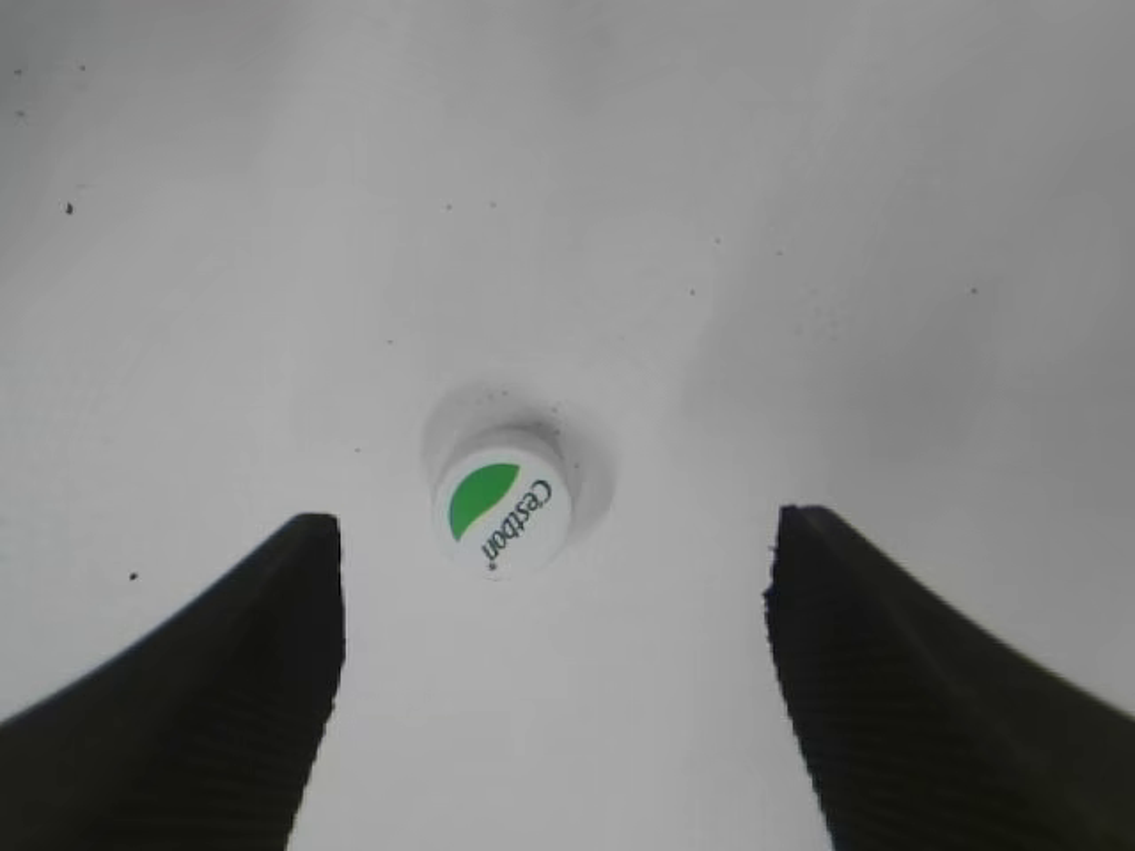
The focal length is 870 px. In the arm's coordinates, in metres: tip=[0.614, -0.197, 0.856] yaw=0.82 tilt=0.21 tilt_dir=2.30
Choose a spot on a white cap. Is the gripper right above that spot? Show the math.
White cap: at (502, 500)
Going straight down, the gripper lands at: (550, 435)
Offset right in the picture ≈ -0.010 m
Offset up in the picture ≈ -0.012 m
Picture right, in the arm's axes = (cos(yaw), sin(yaw)) = (cos(0.82), sin(0.82)) = (0.682, 0.731)
Picture up, in the arm's axes = (-sin(yaw), cos(yaw)) = (-0.731, 0.682)
Move = offset right * picture right + offset up * picture up = -0.010 * (0.682, 0.731) + (-0.012) * (-0.731, 0.682) = (0.002, -0.015) m
New position = tip + move = (0.614, -0.197) + (0.002, -0.015) = (0.616, -0.212) m
Length of the move = sqrt(0.002^2 + (-0.015)^2) = 0.015 m
Lined up (within 0.02 m)? 0.015 < 0.02, so yes
